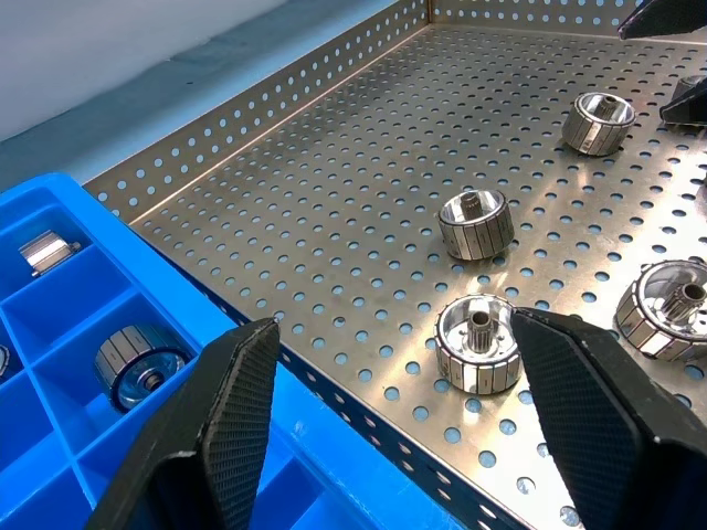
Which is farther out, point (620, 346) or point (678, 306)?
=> Point (678, 306).
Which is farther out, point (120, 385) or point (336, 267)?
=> Point (336, 267).
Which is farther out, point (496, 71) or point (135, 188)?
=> Point (496, 71).
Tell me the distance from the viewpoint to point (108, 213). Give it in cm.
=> 20.7 cm.
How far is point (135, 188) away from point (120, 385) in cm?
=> 20.6 cm.
